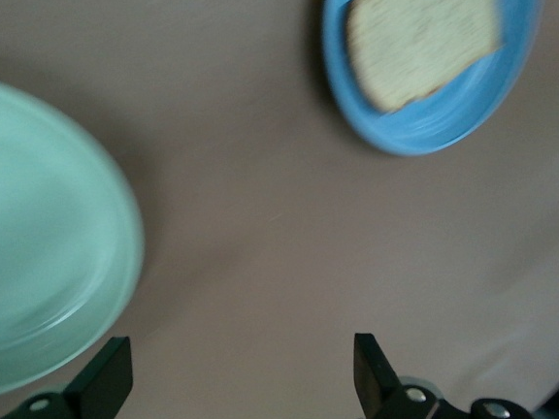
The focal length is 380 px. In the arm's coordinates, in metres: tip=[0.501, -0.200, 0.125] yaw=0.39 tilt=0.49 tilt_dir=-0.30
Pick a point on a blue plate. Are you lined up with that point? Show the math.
Blue plate: pixel (420, 135)
Where the gripper would land: (185, 222)
Gap right in the image ≈ 0.202 m
Gap up in the image ≈ 0.048 m
Image right, in the arm's axes = (cos(yaw), sin(yaw)) = (cos(0.39), sin(0.39)) = (0.925, 0.380)
Image up, in the arm's axes = (-sin(yaw), cos(yaw)) = (-0.380, 0.925)
Move = gap right × image right + gap up × image up = 0.202 × (0.925, 0.380) + 0.048 × (-0.380, 0.925) = (0.169, 0.121) m
Goal = tip + move = (0.501, -0.200) + (0.169, 0.121) = (0.670, -0.079) m
Length of the move = √(0.169² + 0.121²) = 0.208 m
Lined up (within 0.02 m)? 0.208 ≥ 0.02, so no
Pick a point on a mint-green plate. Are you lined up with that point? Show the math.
Mint-green plate: pixel (32, 254)
Where the gripper would land: (185, 222)
Gap right in the image ≈ -0.099 m
Gap up in the image ≈ 0.001 m
Image right, in the arm's axes = (cos(yaw), sin(yaw)) = (cos(0.39), sin(0.39)) = (0.925, 0.380)
Image up, in the arm's axes = (-sin(yaw), cos(yaw)) = (-0.380, 0.925)
Move = gap right × image right + gap up × image up = -0.099 × (0.925, 0.380) + 0.001 × (-0.380, 0.925) = (-0.092, -0.037) m
Goal = tip + move = (0.501, -0.200) + (-0.092, -0.037) = (0.409, -0.237) m
Length of the move = √((-0.092)² + (-0.037)²) = 0.099 m
Lined up (within 0.02 m)? 0.099 ≥ 0.02, so no
